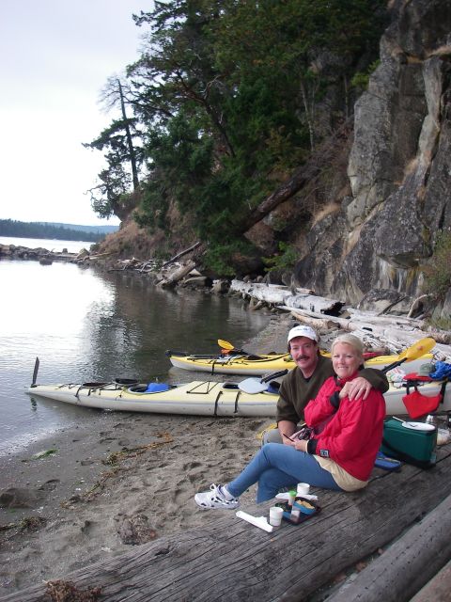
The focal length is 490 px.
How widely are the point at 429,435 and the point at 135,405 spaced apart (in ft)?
18.9

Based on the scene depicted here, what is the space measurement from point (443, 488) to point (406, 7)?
53.9ft

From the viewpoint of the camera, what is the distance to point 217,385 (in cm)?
866

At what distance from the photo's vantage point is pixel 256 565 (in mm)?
2699

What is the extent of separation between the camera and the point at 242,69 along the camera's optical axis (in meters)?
25.5

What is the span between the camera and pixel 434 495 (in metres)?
3.56

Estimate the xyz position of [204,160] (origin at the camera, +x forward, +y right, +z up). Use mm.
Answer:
(25266, -1083, 7194)

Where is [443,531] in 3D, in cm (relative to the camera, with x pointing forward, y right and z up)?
(316, 139, -148)

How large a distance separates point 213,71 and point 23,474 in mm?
27731

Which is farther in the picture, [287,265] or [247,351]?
[287,265]

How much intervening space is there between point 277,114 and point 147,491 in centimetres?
2393

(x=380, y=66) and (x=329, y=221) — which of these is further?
(x=329, y=221)

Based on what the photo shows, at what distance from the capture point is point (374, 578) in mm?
2732

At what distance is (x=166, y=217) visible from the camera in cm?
2772

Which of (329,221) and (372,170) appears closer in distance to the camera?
(372,170)

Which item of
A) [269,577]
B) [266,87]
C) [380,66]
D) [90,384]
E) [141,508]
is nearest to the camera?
[269,577]

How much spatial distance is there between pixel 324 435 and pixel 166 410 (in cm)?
535

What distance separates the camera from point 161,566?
2.64 meters

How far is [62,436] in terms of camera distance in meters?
7.58

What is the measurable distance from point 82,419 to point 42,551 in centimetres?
436

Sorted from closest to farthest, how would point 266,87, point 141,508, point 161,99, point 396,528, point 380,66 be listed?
point 396,528
point 141,508
point 380,66
point 266,87
point 161,99

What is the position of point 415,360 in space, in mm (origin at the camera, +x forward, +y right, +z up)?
(7395, 2852, -894)

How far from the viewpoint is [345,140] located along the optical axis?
890 inches
